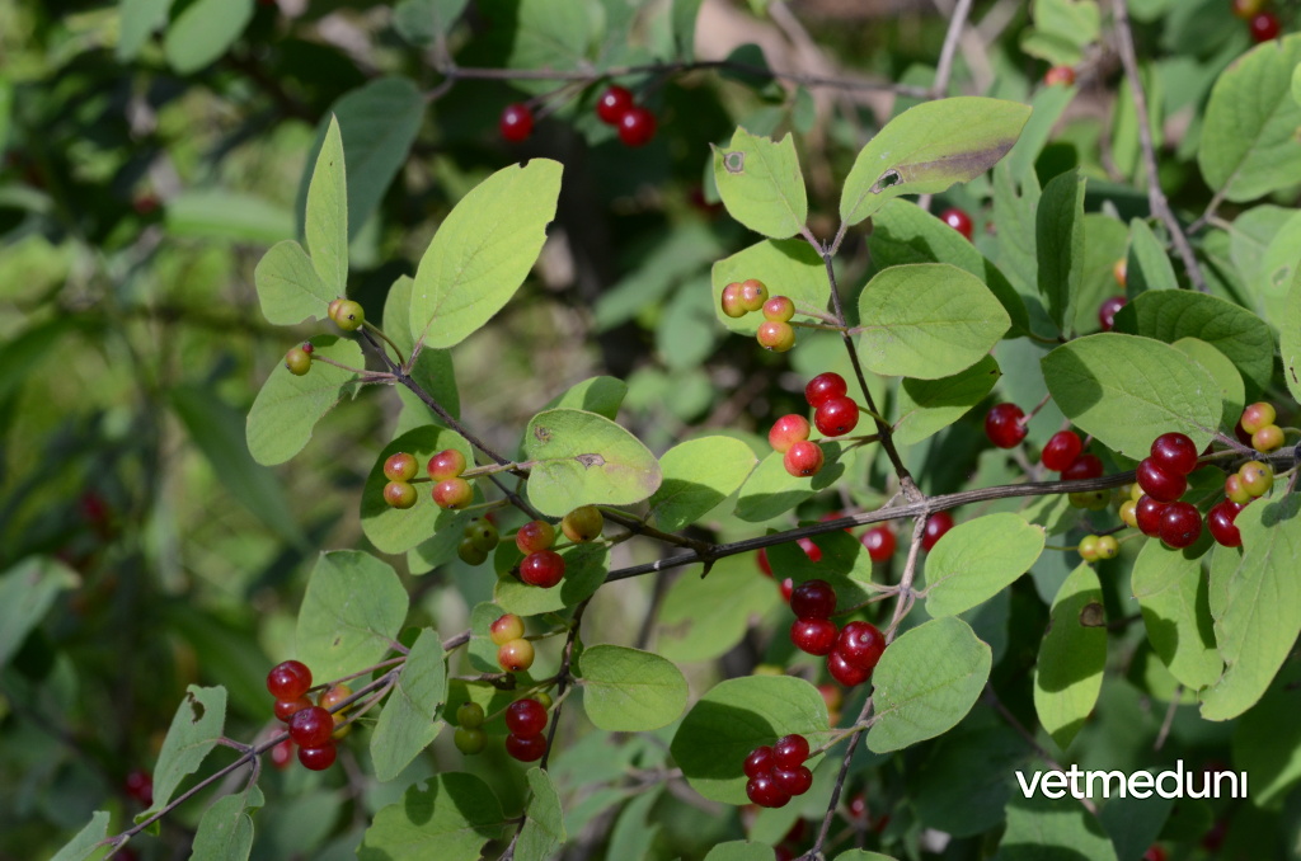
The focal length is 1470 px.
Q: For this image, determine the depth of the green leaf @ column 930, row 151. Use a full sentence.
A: Seen from the camera, the green leaf @ column 930, row 151 lies at a depth of 25.5 centimetres.
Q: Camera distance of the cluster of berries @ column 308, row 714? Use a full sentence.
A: Measured from the camera, the cluster of berries @ column 308, row 714 is 26.4 centimetres away.
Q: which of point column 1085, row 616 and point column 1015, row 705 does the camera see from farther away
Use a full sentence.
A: Looking at point column 1085, row 616 and point column 1015, row 705, the one further back is point column 1015, row 705.
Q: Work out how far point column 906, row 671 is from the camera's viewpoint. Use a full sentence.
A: Along the camera's viewing axis, point column 906, row 671 is 25.4 centimetres out.
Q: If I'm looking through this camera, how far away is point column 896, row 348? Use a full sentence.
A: From the lens, point column 896, row 348 is about 25.5 centimetres away.
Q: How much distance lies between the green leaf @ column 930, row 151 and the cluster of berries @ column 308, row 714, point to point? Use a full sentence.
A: A straight line from the green leaf @ column 930, row 151 to the cluster of berries @ column 308, row 714 would be 14.9 centimetres long.
